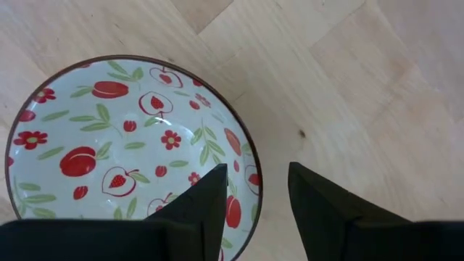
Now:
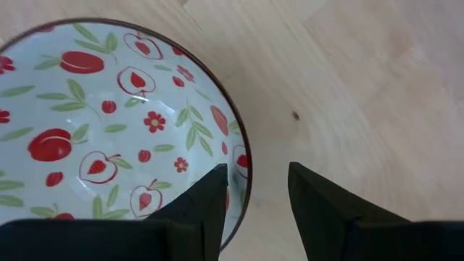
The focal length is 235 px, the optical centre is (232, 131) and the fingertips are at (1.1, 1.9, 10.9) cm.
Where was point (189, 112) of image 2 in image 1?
[203, 132]
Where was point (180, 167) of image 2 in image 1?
[194, 181]
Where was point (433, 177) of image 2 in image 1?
[434, 192]
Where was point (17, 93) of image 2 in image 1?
[54, 118]
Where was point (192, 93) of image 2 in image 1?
[207, 115]
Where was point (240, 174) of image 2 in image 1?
[251, 191]
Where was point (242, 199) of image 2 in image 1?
[253, 214]
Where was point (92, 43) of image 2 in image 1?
[121, 74]
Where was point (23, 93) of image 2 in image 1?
[59, 117]
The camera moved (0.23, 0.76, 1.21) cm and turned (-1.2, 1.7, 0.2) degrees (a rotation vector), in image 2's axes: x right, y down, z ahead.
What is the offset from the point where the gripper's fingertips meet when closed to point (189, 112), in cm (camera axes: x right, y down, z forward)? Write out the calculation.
Match in image 1: (203, 132)
Lens distortion: small
Corrected for the turn = (203, 132) rotated by (1.2, -1.7, -0.2) degrees = (196, 127)
Parallax in y = 127 − 112 = 15 px
Pixels from centre = 127 − 131 = -4 px
Depth = (focal length × move down − pixels from centre × move ahead) ÷ parallax = (235 × 0.76 − (-4) × 1.21) ÷ 15 = (178.6 − (-4.84)) ÷ 15 = 183.44 ÷ 15 = 12.2 cm
Right of the camera = (x − centre x) × depth ÷ focal length = (189 − 232) × 12.2 ÷ 235 = -2.2 cm
Down from the camera = (y − centre y) × depth ÷ focal length = (112 − 131) × 12.2 ÷ 235 = -1.0 cm
From the fingertips = (right, down, depth) − fingertips = (-2.2, -1.0, 12.2) − (1.1, 1.9, 10.9) = (-3.3, -2.9, 1.3) cm
Would closing now pinch that exact spot? no
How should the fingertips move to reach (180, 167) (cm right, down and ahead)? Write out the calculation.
Match in image 1: (194, 181)
Lens distortion: small
Corrected for the turn = (194, 181) rotated by (1.2, -1.7, -0.2) degrees = (187, 176)
Parallax in y = 176 − 167 = 9 px, too small to triangulate
Depth by eye ≈ 14.2 cm
Right of the camera = (x − centre x) × depth ÷ focal length = (180 − 232) × 14.2 ÷ 235 = -3.1 cm
Down from the camera = (y − centre y) × depth ÷ focal length = (167 − 131) × 14.2 ÷ 235 = 2.2 cm
From the fingertips = (right, down, depth) − fingertips = (-3.1, 2.2, 14.2) − (1.1, 1.9, 10.9) = (-4.2, 0.3, 3.3) cm
Would closing now pinch that exact spot? no
